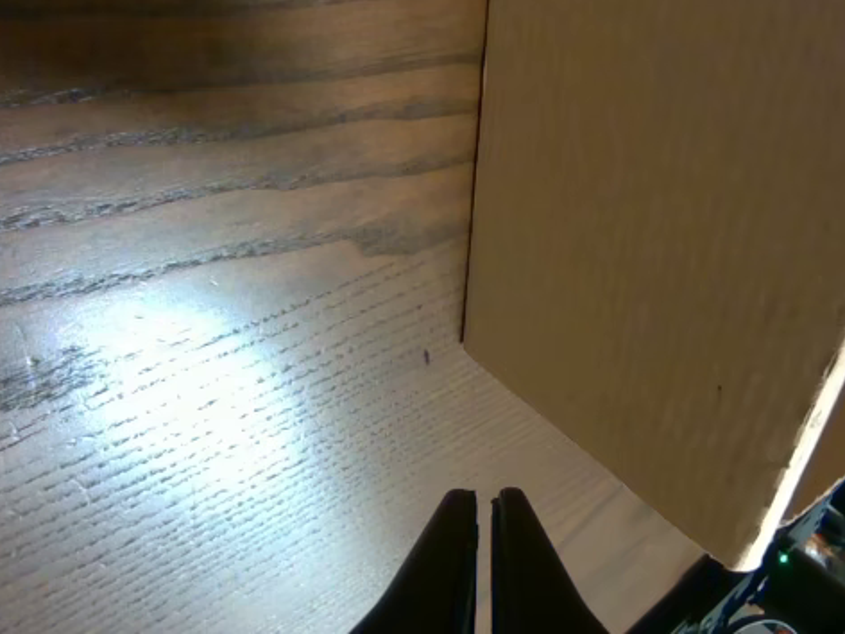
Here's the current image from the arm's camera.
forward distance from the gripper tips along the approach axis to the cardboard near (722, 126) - 3.4 cm.
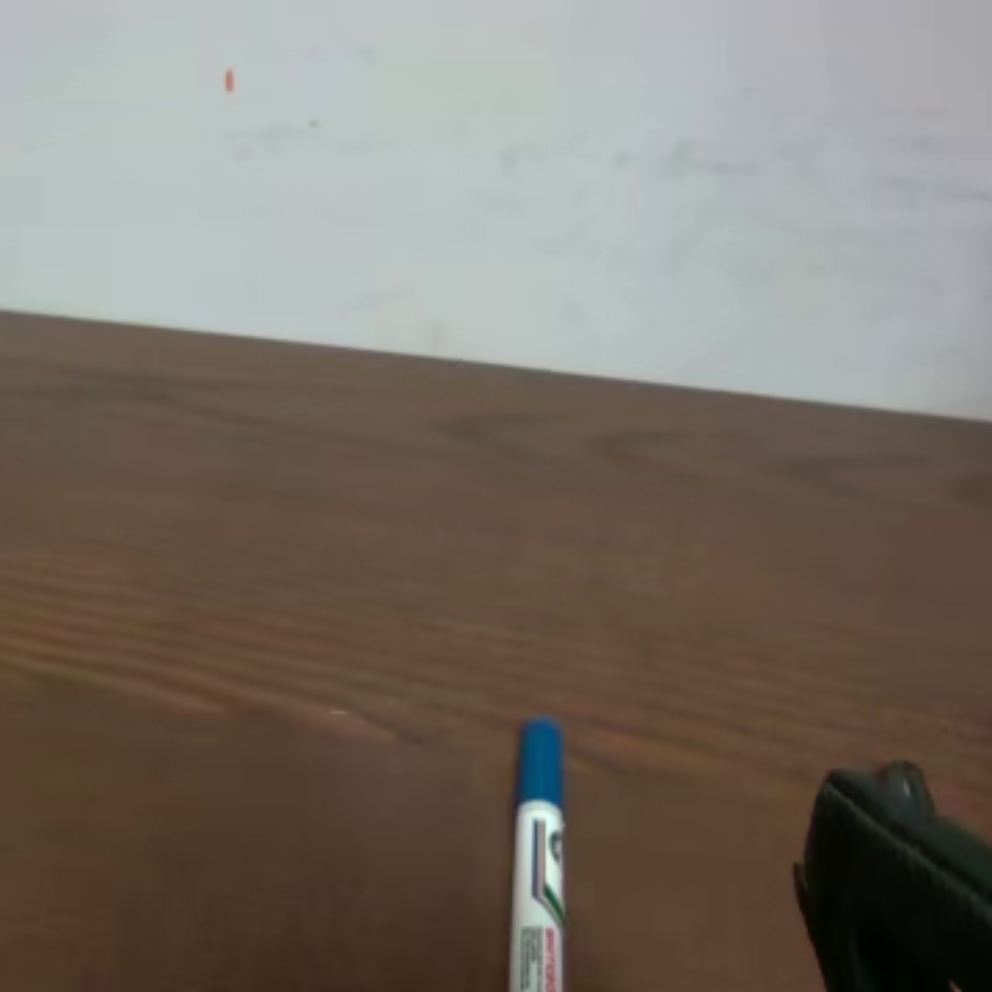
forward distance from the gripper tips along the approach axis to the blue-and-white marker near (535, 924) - 10.0 cm.
